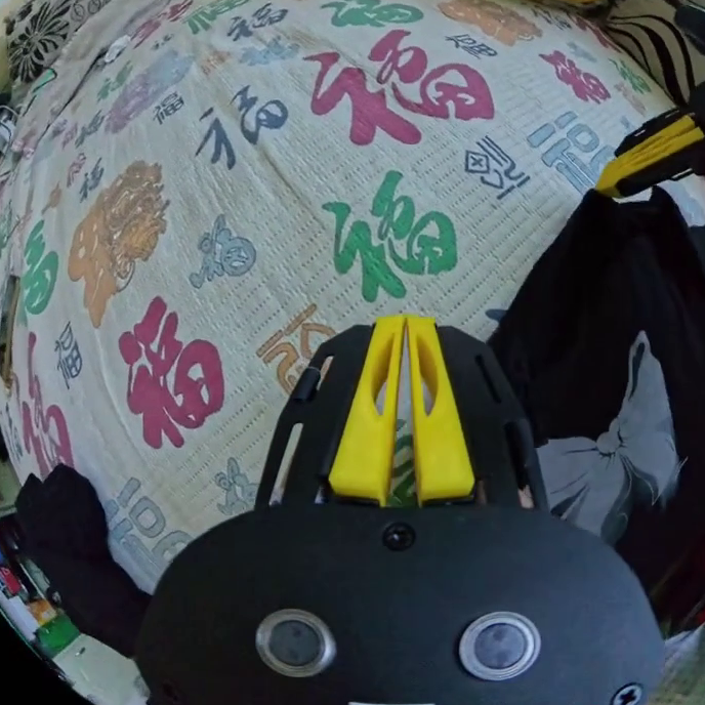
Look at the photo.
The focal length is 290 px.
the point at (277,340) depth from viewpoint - 27 centimetres
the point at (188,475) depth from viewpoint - 28 centimetres
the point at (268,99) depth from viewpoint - 28 centimetres
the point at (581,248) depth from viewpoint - 24 centimetres
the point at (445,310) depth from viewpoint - 25 centimetres
